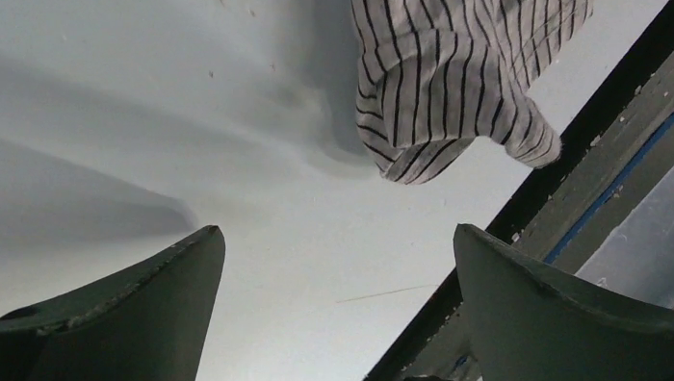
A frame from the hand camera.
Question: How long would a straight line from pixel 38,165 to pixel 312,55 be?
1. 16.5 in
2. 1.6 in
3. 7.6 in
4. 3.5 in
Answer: 4. 3.5 in

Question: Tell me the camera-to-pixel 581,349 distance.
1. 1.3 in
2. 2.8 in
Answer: 2. 2.8 in

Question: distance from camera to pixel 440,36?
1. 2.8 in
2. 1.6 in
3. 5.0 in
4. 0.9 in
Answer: 3. 5.0 in

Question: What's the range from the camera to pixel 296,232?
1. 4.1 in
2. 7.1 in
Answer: 2. 7.1 in

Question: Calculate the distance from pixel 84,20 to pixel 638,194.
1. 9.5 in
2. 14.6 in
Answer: 2. 14.6 in

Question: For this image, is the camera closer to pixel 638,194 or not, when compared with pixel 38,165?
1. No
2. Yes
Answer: 1. No

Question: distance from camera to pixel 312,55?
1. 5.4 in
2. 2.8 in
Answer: 1. 5.4 in

